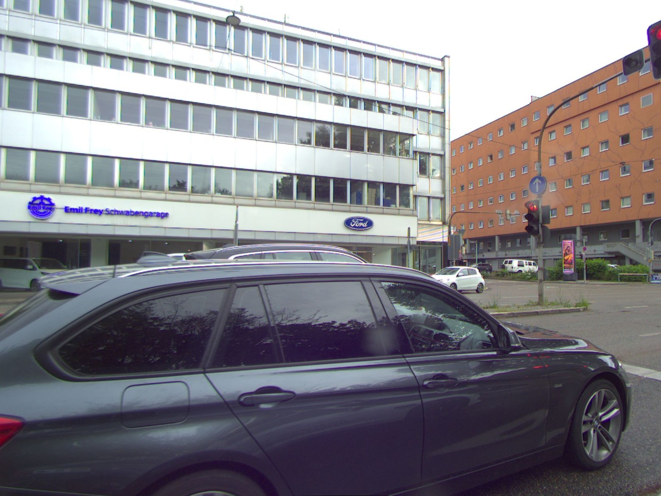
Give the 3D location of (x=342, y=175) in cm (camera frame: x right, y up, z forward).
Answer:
(83, 463, 2691)

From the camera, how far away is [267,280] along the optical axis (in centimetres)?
201

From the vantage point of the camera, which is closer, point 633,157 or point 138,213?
point 138,213

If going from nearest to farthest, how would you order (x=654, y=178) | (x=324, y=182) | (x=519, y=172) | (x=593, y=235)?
(x=324, y=182), (x=654, y=178), (x=593, y=235), (x=519, y=172)

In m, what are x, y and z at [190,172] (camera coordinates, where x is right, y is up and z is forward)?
(-8.77, 4.57, 25.96)

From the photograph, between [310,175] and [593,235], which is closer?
[310,175]

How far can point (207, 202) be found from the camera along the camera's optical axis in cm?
2405

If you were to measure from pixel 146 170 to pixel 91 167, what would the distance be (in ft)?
12.2

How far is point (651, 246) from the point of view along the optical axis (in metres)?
48.0

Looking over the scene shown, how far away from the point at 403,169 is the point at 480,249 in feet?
177

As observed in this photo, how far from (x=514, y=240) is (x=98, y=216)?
69658mm

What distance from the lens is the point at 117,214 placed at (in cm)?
2249

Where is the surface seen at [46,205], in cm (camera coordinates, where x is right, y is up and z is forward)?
(-1448, 210, 2144)

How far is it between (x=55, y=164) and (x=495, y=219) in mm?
67489

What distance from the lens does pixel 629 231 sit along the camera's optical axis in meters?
53.6

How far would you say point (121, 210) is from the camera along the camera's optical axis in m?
22.5

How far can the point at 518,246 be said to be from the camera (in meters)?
68.1

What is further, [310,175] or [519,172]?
[519,172]

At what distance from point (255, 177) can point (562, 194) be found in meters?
51.9

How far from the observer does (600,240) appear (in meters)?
51.5

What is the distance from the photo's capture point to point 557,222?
6079 centimetres

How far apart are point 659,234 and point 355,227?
46.2 m

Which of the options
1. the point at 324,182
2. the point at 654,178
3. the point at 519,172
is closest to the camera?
the point at 324,182
